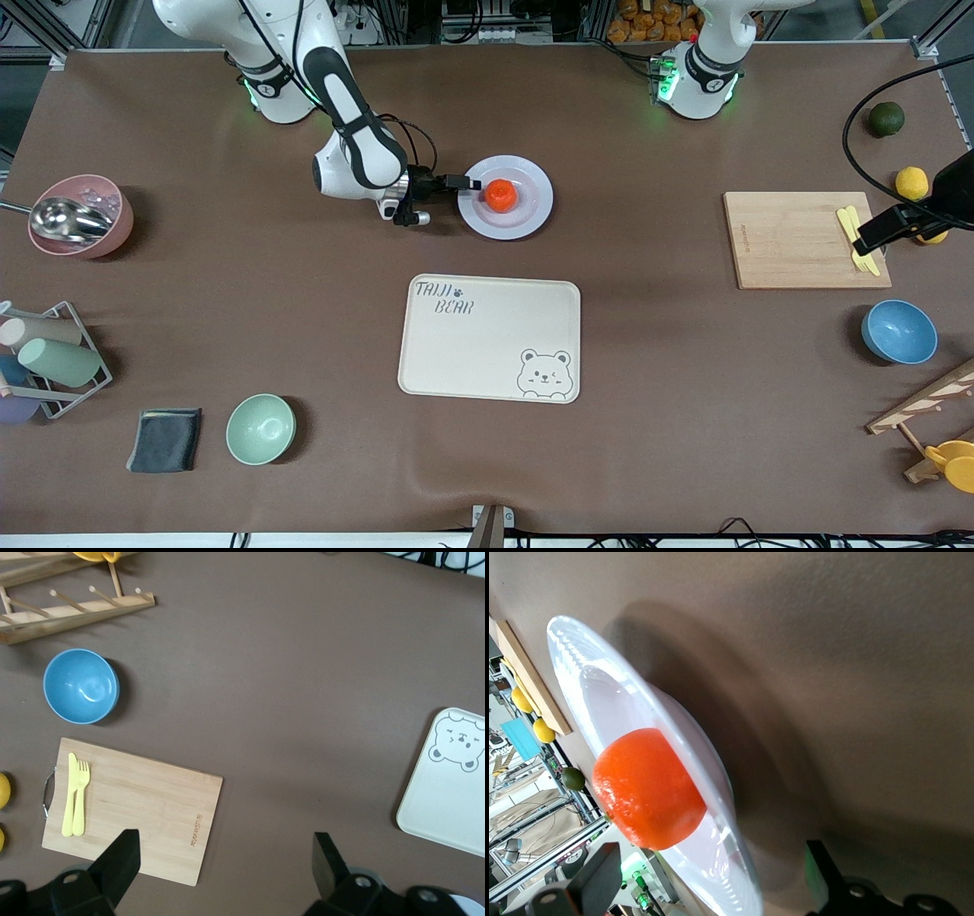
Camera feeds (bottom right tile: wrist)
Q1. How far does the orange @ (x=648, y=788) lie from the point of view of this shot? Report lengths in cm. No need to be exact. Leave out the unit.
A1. 17

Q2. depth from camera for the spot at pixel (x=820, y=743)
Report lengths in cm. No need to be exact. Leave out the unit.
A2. 11

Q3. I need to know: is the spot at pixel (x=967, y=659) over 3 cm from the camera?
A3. yes

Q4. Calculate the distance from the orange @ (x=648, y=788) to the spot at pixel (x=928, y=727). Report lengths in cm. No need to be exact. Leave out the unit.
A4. 13

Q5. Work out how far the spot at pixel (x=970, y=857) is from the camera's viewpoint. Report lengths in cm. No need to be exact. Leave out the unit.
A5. 9

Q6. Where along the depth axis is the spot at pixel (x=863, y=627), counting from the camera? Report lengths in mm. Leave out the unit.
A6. 78

